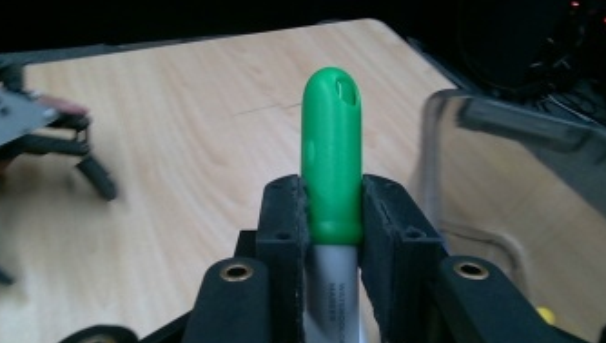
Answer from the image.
The camera sees the spot at x=318, y=53 at a depth of 54.7 centimetres.
In this image, the depth of the green-capped marker at pixel x=331, y=167 is roughly 10.9 centimetres.
Looking at the spot at x=385, y=44 and the spot at x=585, y=196, the one further back is the spot at x=385, y=44.
The segment joining the green-capped marker at pixel x=331, y=167 and the spot at x=24, y=153 has a length of 28.7 centimetres.
